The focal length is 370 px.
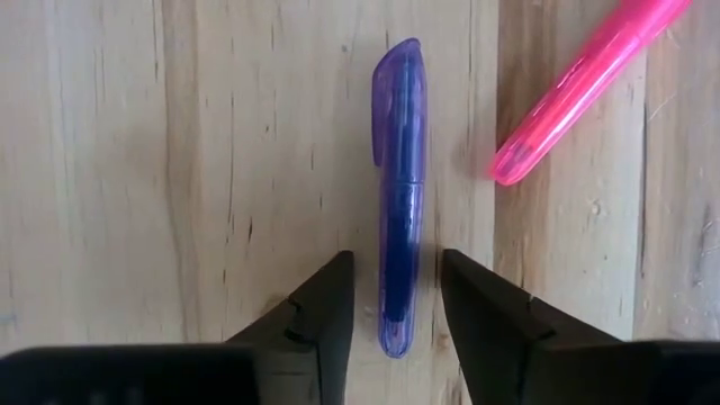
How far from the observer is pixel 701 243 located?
8.9cm

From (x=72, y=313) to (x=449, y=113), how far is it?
0.11 meters

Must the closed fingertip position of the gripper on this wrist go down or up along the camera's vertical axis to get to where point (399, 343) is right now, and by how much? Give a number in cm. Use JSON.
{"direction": "down", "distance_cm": 1.7}

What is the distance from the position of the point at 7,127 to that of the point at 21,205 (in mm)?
18

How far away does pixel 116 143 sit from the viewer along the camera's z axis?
87 mm

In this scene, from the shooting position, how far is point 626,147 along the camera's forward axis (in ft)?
0.29

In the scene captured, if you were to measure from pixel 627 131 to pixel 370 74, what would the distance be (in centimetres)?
6.4

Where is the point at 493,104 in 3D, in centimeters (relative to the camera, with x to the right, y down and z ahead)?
(3.1, -2.4, 8.9)

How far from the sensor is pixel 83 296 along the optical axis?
0.296ft

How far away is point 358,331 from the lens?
9.4cm

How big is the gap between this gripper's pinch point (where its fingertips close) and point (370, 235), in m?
0.02

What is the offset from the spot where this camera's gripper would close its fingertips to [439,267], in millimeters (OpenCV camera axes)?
(8, -2, -16)

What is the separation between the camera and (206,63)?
8.6cm

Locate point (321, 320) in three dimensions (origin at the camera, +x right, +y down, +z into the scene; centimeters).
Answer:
(-0.8, 2.2, 6.7)

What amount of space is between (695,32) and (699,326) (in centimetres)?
7.3

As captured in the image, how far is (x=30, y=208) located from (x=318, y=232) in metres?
0.07

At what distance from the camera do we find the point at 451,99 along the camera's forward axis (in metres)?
0.09

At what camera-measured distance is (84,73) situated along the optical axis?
3.35 inches

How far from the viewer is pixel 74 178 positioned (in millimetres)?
87

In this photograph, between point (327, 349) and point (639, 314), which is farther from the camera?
point (639, 314)

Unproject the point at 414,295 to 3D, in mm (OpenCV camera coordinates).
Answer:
(12, 23, 92)

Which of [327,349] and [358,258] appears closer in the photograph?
[327,349]

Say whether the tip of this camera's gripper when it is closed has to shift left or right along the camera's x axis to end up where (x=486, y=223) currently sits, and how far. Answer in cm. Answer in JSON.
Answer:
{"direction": "right", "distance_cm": 1.9}

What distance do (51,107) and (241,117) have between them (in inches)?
1.76

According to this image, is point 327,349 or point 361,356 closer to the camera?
point 327,349
